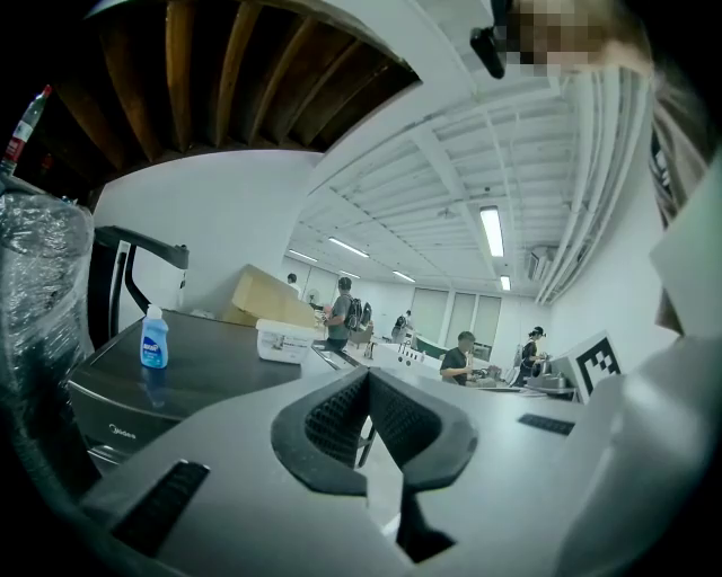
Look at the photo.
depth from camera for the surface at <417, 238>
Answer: 3.26 meters.
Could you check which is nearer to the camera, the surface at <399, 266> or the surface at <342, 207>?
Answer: The surface at <342, 207>.
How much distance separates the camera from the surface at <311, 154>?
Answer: 1.50 meters.
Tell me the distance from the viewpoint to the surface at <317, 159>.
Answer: 1.56 meters.
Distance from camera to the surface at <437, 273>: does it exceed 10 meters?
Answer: Nope.
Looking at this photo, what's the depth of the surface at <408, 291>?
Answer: 5.00 meters.
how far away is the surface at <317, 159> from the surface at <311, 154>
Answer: 0.08 meters.
